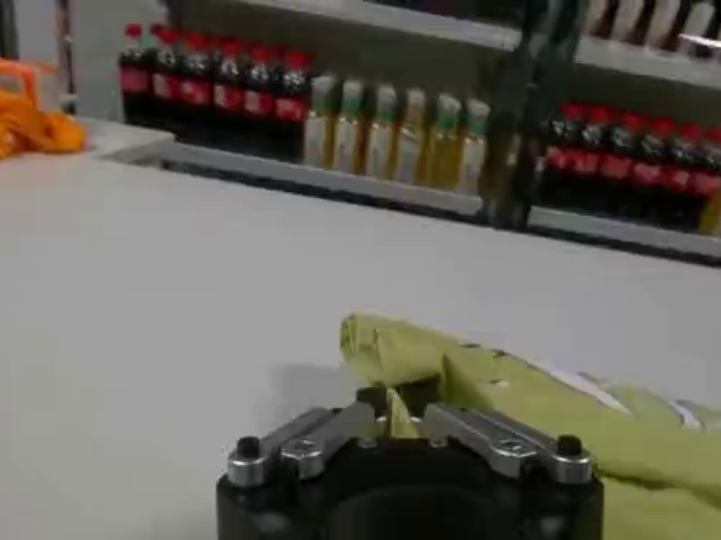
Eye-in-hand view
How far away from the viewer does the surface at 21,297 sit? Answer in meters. 0.299m
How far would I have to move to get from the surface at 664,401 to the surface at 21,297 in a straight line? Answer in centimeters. 41.4cm
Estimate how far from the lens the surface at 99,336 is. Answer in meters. 0.275m
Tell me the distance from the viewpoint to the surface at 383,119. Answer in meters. 1.097m
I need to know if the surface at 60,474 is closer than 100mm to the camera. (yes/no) No
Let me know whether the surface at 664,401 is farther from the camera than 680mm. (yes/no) No
